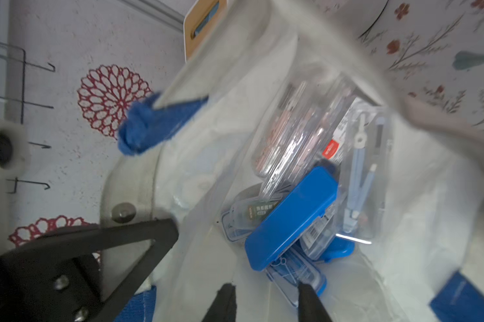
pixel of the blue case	(291,218)
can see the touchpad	N
